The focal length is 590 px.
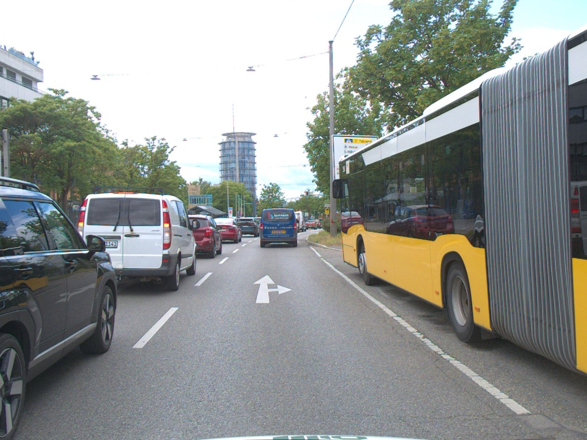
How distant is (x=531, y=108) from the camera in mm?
5337

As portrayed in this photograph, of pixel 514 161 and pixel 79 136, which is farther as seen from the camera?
pixel 79 136

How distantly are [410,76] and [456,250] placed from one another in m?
8.91

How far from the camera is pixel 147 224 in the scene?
36.1 ft

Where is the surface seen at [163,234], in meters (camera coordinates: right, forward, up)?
(-2.44, 11.11, -0.25)

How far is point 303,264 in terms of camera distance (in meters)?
18.8

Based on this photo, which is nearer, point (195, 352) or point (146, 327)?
point (195, 352)

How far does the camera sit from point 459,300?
7501 millimetres

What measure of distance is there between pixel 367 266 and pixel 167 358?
7083mm

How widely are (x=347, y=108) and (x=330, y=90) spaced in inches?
58.7

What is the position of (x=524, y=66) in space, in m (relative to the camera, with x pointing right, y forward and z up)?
(2.13, 5.47, 1.35)

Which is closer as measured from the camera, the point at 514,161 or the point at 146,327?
the point at 514,161

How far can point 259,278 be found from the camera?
579 inches

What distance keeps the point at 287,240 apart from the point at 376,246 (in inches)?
682

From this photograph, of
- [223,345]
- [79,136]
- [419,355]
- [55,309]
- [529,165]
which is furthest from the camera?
[79,136]

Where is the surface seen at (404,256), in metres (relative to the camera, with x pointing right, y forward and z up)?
(1.82, 9.73, -0.57)

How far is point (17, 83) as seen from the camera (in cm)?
7350

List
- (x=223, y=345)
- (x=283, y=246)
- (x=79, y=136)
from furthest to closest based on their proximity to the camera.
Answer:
1. (x=79, y=136)
2. (x=283, y=246)
3. (x=223, y=345)

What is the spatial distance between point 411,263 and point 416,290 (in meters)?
0.45

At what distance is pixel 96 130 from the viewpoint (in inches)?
2270

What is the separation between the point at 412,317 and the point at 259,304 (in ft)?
9.00

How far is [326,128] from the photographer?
117 feet

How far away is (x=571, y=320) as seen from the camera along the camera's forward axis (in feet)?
16.1
